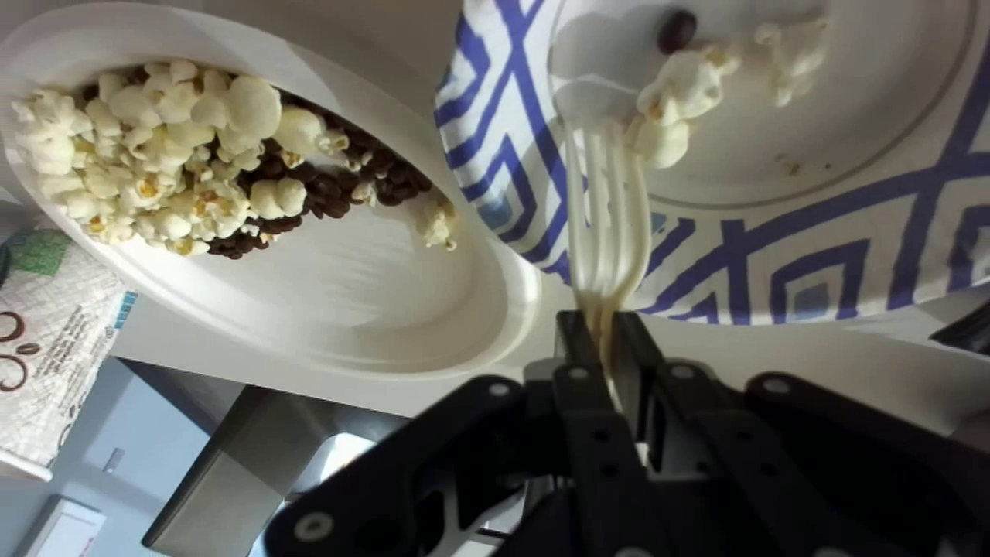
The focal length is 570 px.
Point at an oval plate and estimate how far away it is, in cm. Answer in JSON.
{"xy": [332, 310], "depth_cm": 31.4}
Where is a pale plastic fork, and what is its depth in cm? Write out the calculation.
Position in the image: (608, 224)
Opposite edges: (570, 261), (649, 257)
Span in the image = sqrt((649 - 570)^2 + (261 - 257)^2) = 79 px
True span: about 2.3 cm
Depth = focal length * true span / span in the image = 570 * 2.3 / 79 = 16.6 cm
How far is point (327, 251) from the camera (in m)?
0.267
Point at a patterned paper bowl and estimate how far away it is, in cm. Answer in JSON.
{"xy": [515, 155], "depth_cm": 16.3}
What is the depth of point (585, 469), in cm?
8.9
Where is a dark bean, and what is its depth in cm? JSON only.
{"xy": [677, 31], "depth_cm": 14.6}
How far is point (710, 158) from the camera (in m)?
0.175
